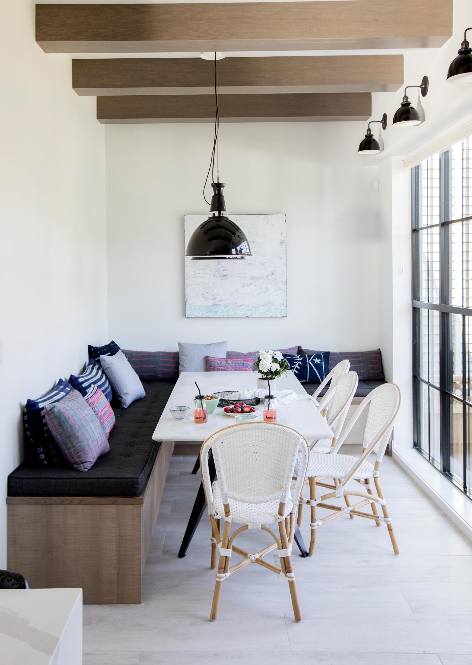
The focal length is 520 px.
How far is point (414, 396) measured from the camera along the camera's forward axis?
188 inches

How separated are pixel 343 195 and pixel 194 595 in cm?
412

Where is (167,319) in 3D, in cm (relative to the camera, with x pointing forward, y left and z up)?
(550, 72, 14)

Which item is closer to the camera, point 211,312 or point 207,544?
point 207,544

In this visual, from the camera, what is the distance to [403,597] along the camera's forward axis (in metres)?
2.59

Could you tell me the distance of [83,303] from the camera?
14.6ft

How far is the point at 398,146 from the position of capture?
445cm

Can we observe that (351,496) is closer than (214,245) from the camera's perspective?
No

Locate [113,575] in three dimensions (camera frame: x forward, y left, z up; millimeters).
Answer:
(2604, 613, -1208)

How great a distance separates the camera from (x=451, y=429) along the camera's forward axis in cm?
394

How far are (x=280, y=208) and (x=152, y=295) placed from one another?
1.62 m

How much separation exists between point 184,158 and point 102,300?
1687 millimetres

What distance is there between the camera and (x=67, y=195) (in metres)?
3.93

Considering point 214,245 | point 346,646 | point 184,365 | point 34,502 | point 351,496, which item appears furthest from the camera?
point 184,365

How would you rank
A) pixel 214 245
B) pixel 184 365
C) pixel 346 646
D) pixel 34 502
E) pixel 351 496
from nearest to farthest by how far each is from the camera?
pixel 346 646
pixel 34 502
pixel 214 245
pixel 351 496
pixel 184 365

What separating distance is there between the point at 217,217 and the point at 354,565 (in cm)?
218

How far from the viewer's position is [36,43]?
3133mm

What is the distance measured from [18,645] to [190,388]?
110 inches

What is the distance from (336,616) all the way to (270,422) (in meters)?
0.95

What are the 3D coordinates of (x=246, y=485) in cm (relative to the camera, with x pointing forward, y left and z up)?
(239, -5, -70)

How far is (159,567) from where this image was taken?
2.92 meters

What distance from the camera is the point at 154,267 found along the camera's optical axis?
17.9ft

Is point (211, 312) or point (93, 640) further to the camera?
point (211, 312)
